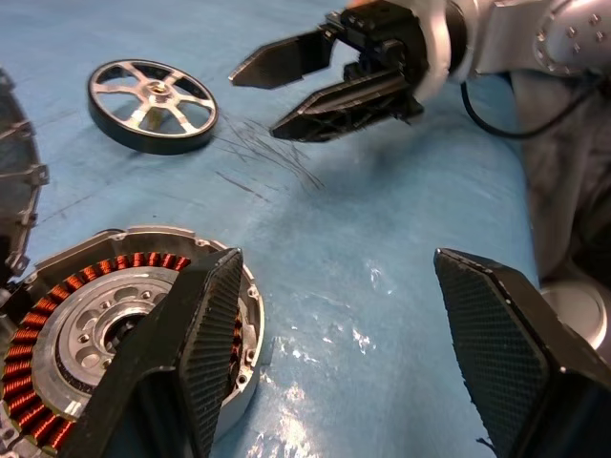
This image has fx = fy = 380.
**For the log: distance between the spot at pixel (x=313, y=121) and the spot at pixel (x=521, y=308), in centimetres? Leave out the unit.**
14.2

**Relative to the camera, is the spot at pixel (x=225, y=255) farther off than the spot at pixel (x=469, y=47)? Yes or no?**
no

**depth of the spot at pixel (x=522, y=322)
Answer in centimetres. Leave out the unit.**
6.7

